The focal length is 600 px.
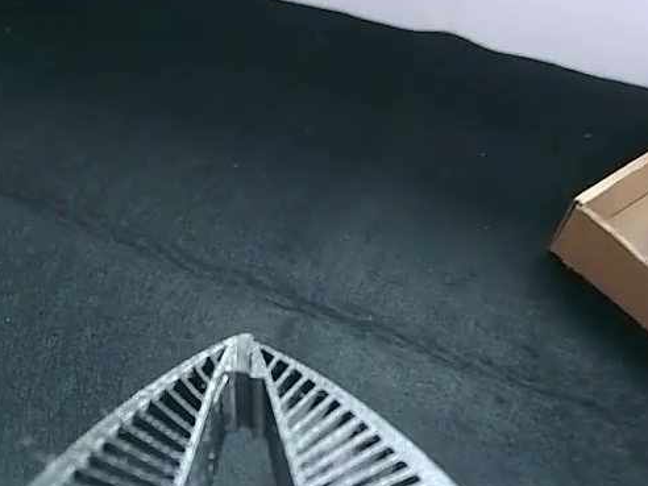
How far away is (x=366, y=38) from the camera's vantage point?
0.502 meters

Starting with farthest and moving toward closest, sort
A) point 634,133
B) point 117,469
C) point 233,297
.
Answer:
1. point 634,133
2. point 233,297
3. point 117,469

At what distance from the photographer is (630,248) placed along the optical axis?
32.8 cm

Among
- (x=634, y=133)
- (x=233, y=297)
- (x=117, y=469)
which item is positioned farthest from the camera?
(x=634, y=133)

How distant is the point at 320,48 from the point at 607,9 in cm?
22.3

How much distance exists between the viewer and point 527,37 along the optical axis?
512 mm

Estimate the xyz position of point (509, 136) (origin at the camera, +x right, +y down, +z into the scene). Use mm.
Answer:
(132, -76, 439)

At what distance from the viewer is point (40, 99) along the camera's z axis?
0.412 m

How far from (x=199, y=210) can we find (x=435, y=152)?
6.62 inches

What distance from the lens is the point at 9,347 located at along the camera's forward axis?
0.950ft

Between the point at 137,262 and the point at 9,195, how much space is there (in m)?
0.095

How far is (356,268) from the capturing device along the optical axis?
344 mm

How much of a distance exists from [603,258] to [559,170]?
0.323ft

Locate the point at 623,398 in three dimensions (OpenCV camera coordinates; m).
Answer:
(0.151, 0.079, 0.310)

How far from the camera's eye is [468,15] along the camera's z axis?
1.698 ft

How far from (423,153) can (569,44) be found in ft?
0.617

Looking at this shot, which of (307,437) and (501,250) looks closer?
(307,437)

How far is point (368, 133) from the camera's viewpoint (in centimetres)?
42.3

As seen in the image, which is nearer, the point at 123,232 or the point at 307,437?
the point at 307,437

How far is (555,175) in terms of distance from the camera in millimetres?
416

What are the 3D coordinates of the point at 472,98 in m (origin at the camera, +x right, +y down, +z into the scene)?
(0.112, -0.110, 0.463)

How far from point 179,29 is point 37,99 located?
132mm
